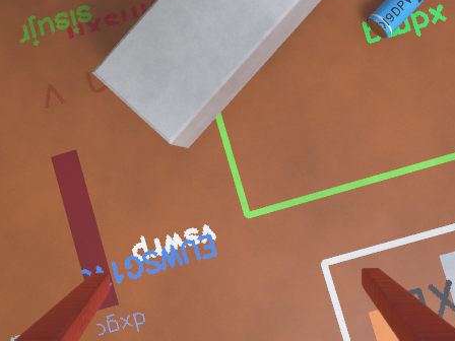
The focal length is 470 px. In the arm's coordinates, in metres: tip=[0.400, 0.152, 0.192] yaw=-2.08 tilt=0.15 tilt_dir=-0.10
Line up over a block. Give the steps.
Block: at (214, 33)
Going straight down, the gripper lands at: (246, 229)
Error right in the picture ≈ -0.010 m
Error up in the picture ≈ 0.091 m
Picture right, in the arm's axes = (cos(yaw), sin(yaw)) = (cos(-2.08), sin(-2.08)) = (-0.487, -0.873)
Picture up, in the arm's axes = (-sin(yaw), cos(yaw)) = (0.873, -0.487)
Move = error right × picture right + error up × picture up = -0.010 × (-0.487, -0.873) + 0.091 × (0.873, -0.487) = (0.084, -0.036) m
New position = tip + move = (0.400, 0.152) + (0.084, -0.036) = (0.484, 0.116) m
Length of the move = √(0.084² + (-0.036)²) = 0.091 m
Lined up already (within 0.02 m)? 0.091 ≥ 0.02, so no
